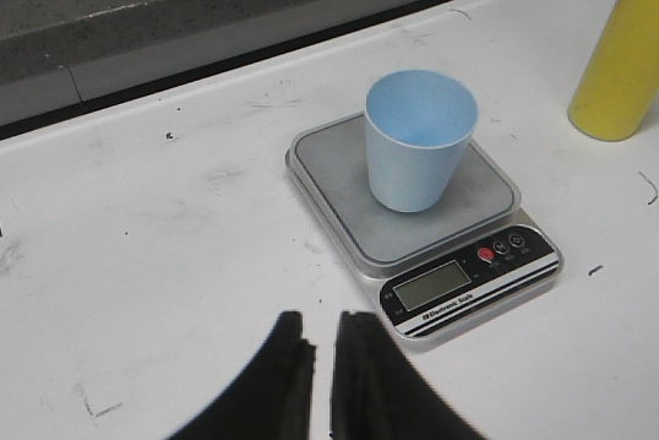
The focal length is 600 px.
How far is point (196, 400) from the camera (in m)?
0.393
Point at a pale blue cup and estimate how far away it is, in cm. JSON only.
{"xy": [421, 112], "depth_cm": 43.5}
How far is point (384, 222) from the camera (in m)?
0.439
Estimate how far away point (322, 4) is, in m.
0.603
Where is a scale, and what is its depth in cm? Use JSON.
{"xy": [451, 265], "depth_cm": 43.7}
